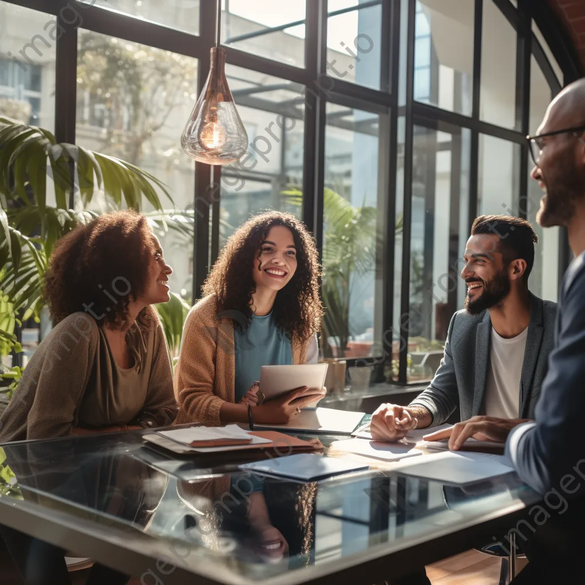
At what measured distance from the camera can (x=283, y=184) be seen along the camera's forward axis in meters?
4.21

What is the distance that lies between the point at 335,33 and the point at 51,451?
343 centimetres

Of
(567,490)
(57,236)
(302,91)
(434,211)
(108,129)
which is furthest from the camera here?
(434,211)

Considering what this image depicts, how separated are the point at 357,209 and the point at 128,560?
3.76 metres

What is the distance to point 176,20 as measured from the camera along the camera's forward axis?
11.9 ft

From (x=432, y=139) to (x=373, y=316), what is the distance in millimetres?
1331

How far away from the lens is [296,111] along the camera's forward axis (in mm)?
4246

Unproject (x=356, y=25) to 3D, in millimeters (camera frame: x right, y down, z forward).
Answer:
(403, -1689, 4543)

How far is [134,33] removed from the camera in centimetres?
344

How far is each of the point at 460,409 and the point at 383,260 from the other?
233 cm

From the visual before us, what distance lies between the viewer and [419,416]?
7.38 feet

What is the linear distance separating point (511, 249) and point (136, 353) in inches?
52.4

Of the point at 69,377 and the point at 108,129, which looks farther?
the point at 108,129

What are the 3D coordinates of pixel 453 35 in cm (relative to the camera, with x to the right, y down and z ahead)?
(116, -184, 515)

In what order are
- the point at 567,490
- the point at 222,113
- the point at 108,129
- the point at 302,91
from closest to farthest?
the point at 567,490, the point at 222,113, the point at 108,129, the point at 302,91

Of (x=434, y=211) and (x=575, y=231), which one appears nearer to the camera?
(x=575, y=231)

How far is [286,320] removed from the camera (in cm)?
281

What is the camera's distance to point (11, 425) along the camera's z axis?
2.16 metres

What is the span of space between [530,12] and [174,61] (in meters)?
3.57

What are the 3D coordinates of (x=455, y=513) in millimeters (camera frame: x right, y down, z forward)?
(279, 378, 1230)

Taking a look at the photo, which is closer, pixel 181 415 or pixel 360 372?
pixel 181 415

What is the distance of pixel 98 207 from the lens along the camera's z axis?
322 cm

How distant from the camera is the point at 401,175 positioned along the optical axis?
15.8ft
